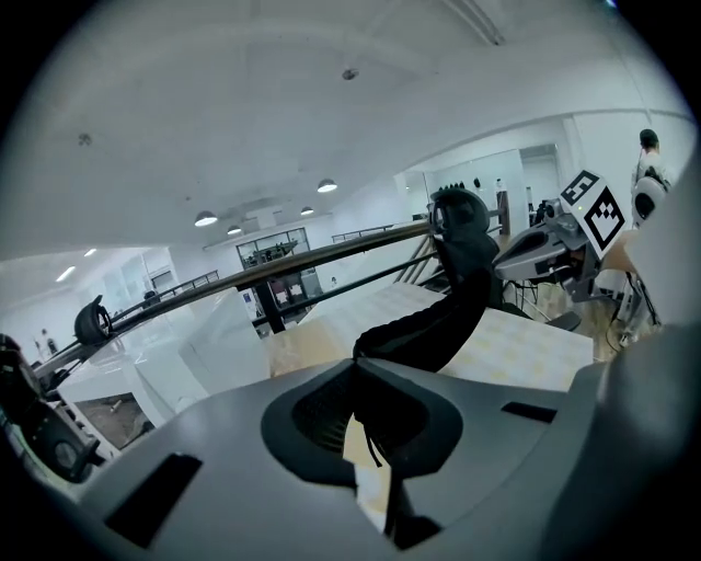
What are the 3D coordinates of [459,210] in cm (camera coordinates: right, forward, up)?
(36.6, 47.7, 23.2)

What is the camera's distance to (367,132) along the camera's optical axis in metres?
2.949

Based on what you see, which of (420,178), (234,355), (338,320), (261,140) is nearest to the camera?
(234,355)

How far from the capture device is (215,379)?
0.513 ft

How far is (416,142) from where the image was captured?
2489mm

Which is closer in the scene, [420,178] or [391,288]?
[391,288]

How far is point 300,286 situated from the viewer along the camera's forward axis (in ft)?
22.533

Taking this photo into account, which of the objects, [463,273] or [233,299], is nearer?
[233,299]

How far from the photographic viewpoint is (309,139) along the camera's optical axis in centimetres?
286.3

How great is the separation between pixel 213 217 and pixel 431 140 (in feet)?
14.658

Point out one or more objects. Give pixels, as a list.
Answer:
- thin cord [377, 461]
- bag [438, 323]

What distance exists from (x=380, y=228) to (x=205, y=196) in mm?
4734

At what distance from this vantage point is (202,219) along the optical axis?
8.345ft

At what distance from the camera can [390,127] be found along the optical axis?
2.541 m

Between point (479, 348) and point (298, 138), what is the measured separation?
4150 millimetres

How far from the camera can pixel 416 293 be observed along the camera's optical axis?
0.680 m

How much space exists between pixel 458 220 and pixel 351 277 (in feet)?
6.181

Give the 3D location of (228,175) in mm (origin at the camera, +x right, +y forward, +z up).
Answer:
(-2801, 2904, 2375)
